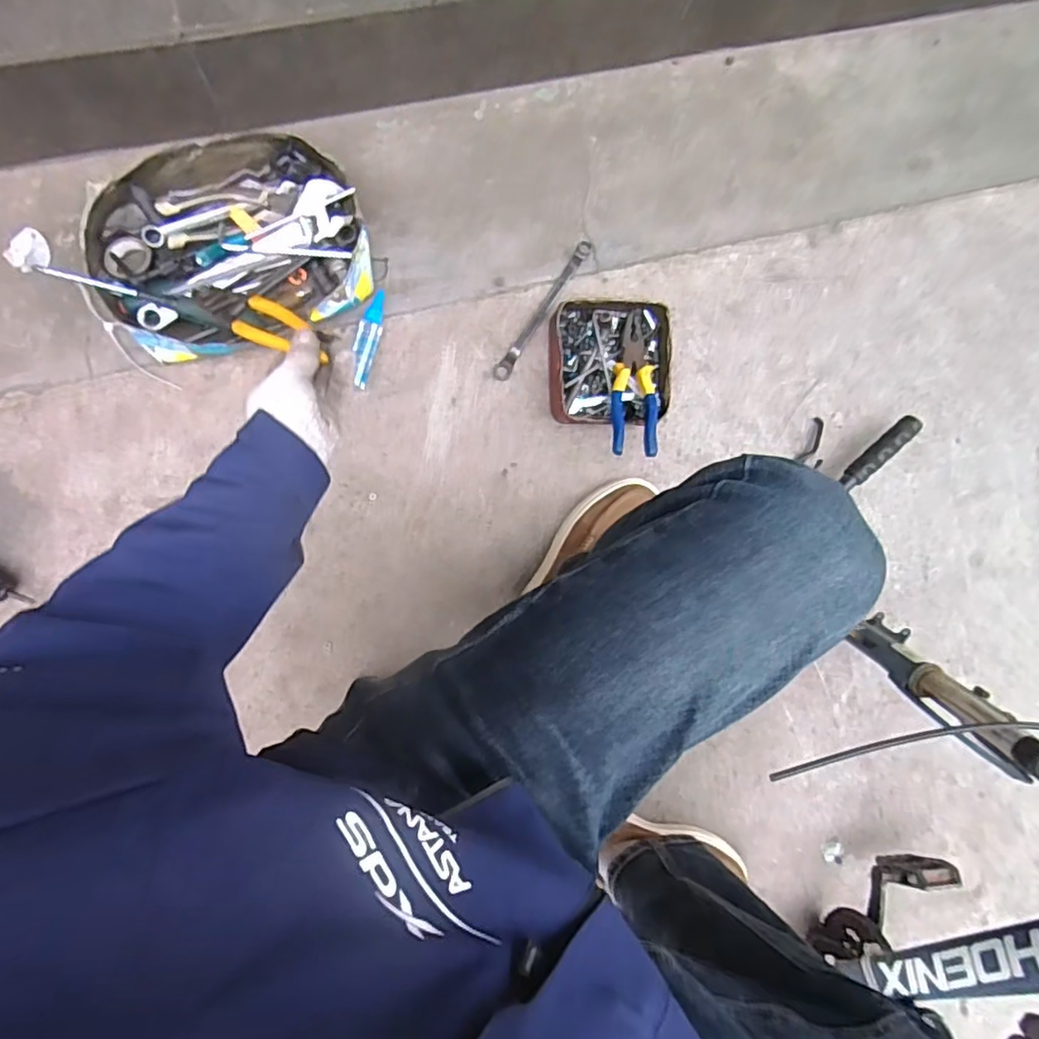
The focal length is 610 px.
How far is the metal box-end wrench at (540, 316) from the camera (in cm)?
81.5
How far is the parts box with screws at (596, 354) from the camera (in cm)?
82.4
